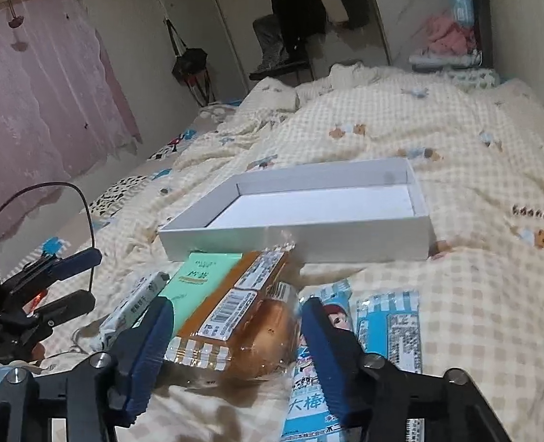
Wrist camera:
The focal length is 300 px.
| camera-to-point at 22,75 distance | 99.3 centimeters. |
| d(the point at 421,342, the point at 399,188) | 25.7 centimeters. |
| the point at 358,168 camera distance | 39.2 centimeters. |
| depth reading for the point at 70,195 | 135.7 centimeters. |
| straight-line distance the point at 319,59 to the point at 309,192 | 252.5 centimeters. |
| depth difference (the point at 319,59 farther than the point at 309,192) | 202.6 centimeters. |
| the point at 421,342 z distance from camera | 14.2 centimeters. |
